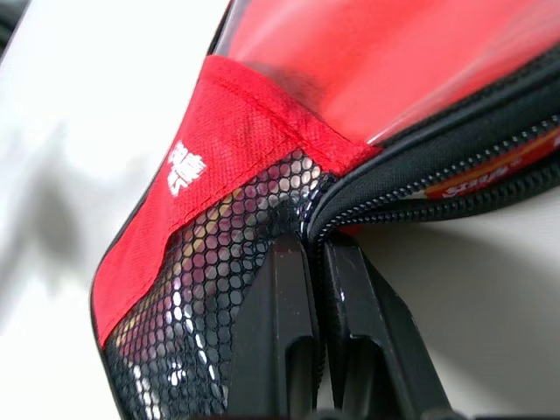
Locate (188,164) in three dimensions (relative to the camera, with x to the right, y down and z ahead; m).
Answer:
(-0.028, -0.014, 0.110)

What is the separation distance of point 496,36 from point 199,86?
0.280ft

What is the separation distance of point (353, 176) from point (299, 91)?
0.117 ft

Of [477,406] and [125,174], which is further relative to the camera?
[125,174]

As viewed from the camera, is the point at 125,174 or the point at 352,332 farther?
the point at 125,174

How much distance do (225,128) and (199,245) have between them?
0.116 ft

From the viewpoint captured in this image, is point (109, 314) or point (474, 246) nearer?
point (474, 246)

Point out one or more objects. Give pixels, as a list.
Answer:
- table tennis paddle [394, 60]

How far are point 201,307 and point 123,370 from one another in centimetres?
4.1

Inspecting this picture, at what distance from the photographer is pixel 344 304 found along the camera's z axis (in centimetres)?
6.5

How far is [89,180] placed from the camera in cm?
24.8

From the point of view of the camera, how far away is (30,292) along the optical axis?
9.99 inches

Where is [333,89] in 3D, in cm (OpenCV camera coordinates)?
(1.6, -3.3, 9.5)

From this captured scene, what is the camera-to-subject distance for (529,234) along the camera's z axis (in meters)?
0.083

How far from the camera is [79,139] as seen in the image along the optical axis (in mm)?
279

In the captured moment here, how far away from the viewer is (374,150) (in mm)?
77

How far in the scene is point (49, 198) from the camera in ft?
0.926

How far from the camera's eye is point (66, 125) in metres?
0.304
